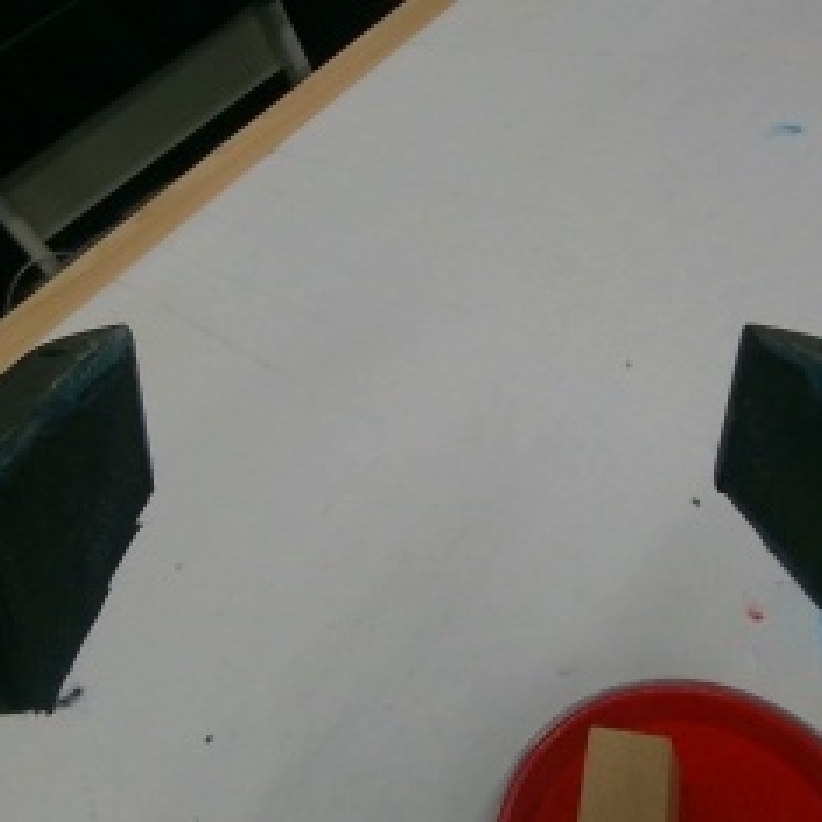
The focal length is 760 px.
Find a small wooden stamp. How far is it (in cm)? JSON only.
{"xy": [624, 781], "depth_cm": 13.6}
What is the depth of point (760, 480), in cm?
9.8
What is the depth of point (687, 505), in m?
0.209
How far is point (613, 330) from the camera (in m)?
0.260
